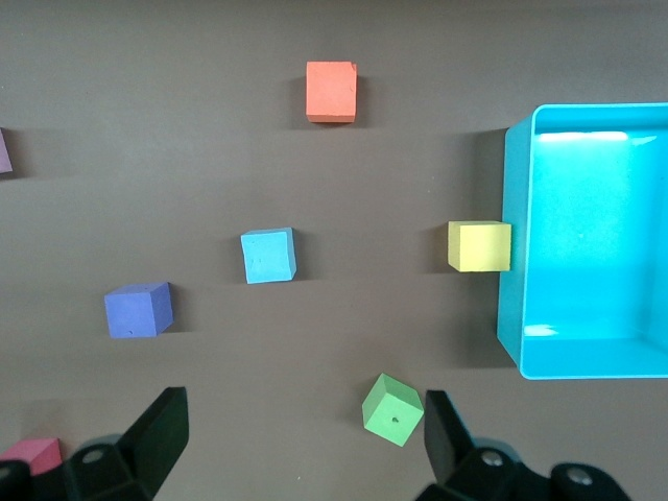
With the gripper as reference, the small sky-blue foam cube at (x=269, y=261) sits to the left.
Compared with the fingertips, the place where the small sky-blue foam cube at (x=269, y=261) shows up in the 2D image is higher.
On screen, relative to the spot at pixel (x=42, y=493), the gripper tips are higher.
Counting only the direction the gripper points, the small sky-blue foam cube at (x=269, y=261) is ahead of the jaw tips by 14 in.
